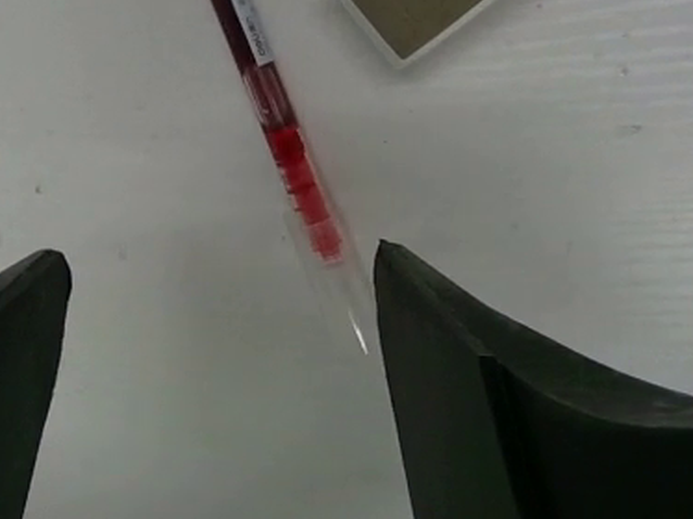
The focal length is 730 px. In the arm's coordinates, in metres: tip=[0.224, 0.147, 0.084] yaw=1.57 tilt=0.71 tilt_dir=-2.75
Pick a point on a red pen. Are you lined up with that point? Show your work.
Red pen: pixel (327, 238)
Where the gripper would land, going straight down: (291, 194)
Gap right in the image ~ 0.009 m
Gap up in the image ~ -0.013 m
Image right, in the arm's axes = (cos(yaw), sin(yaw)) = (cos(1.57), sin(1.57)) = (0.001, 1.000)
Image up, in the arm's axes = (-sin(yaw), cos(yaw)) = (-1.000, 0.001)
Move = gap right * image right + gap up * image up = 0.009 * (0.001, 1.000) + (-0.013) * (-1.000, 0.001) = (0.013, 0.009) m
New position = tip + move = (0.224, 0.147) + (0.013, 0.009) = (0.237, 0.156) m
Distance to move = sqrt(0.013**2 + 0.009**2) = 0.016 m
Lined up (within 0.02 m)? 0.016 < 0.02, so yes
